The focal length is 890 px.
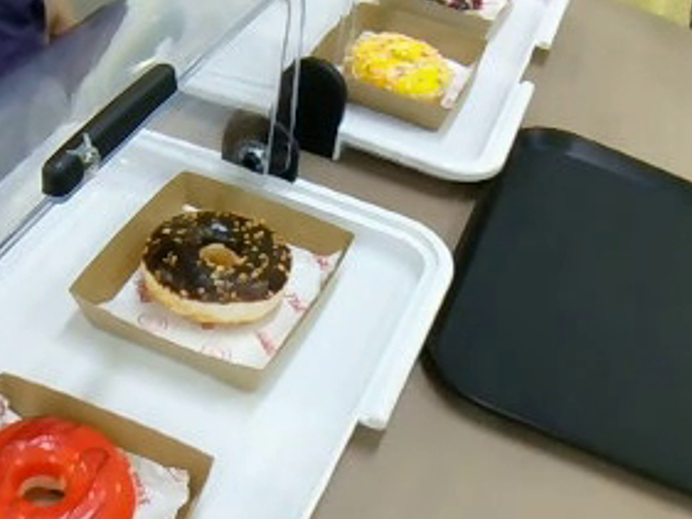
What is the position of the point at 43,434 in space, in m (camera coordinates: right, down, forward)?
(-0.149, 0.085, 0.417)

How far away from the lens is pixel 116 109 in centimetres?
35.1

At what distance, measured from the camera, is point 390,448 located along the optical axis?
500 millimetres

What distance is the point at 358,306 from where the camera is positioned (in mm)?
578

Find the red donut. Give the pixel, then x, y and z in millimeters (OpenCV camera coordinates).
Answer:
(43, 498), at (-146, 115, 404)

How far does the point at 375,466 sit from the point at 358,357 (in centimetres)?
7.9

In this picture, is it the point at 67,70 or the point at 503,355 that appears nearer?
the point at 67,70

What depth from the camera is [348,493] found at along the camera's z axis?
1.552 ft

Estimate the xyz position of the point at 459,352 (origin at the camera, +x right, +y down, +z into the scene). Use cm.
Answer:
(7.3, 5.9, 57.0)

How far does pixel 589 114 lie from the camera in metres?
0.836

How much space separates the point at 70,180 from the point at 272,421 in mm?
222

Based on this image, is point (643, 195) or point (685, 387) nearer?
point (685, 387)

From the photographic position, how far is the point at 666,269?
0.678m

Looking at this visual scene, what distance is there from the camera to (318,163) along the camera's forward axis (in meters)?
0.695

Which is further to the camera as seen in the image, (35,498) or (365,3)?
(365,3)

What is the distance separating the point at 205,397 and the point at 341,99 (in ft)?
0.893

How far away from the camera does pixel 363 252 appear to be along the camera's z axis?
2.014 ft

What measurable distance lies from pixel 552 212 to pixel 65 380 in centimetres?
40.3
